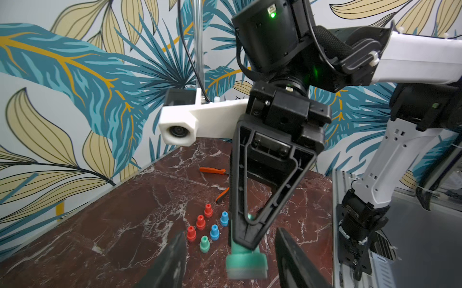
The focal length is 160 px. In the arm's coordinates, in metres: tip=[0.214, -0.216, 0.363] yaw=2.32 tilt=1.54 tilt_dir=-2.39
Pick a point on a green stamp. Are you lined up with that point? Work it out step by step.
Green stamp: pixel (246, 261)
Going straight down, the gripper lands at: (230, 241)
Offset right in the image ≈ 0.009 m
Offset up in the image ≈ -0.008 m
Image right, in the arm's axes = (cos(yaw), sin(yaw)) = (cos(2.32), sin(2.32)) = (-0.681, 0.732)
Image up, in the arm's axes = (-sin(yaw), cos(yaw)) = (-0.732, -0.681)
Move = offset right × image right + offset up × image up = 0.009 × (-0.681, 0.732) + (-0.008) × (-0.732, -0.681) = (0.000, 0.012) m
Goal = tip + move = (0.214, -0.216) + (0.000, 0.012) = (0.214, -0.204) m
Length of the move = √(0.000² + 0.012²) = 0.012 m
Lined up (within 0.02 m)? 0.012 < 0.02, so yes
